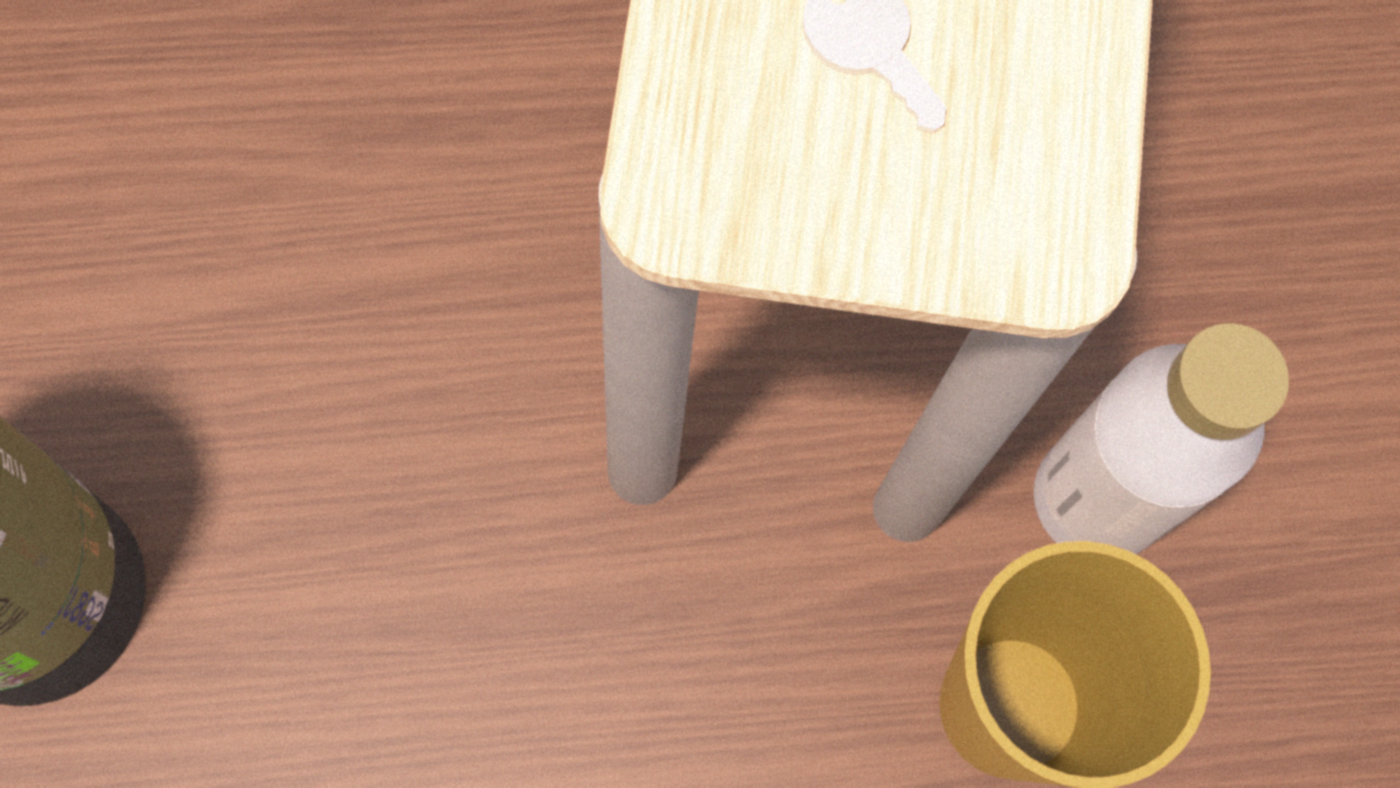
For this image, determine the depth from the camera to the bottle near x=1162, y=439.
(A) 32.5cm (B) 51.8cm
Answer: B
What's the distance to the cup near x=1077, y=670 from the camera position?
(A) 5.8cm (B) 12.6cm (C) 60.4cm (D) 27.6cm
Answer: C
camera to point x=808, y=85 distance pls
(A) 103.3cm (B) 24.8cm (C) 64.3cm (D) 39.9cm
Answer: D
